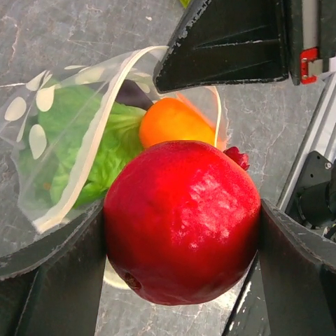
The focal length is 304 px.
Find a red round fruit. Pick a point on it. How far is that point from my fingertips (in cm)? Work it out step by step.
Where the fingertips would meet: at (184, 207), depth ≈ 14.9 cm
Red round fruit: at (181, 220), depth ≈ 11.1 cm
Ahead = object depth − fingertip depth = 11.1 − 14.9 = -3.8 cm
Right of the fingertips ≈ -0.1 cm
Down from the fingertips ≈ 0.0 cm
Distance = √(ahead² + right² + down²) = √((-3.8)² + (-0.1)² + 0.0²) = 3.8 cm
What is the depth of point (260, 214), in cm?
13.2
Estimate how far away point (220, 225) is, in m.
0.12
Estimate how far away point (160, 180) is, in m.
0.12
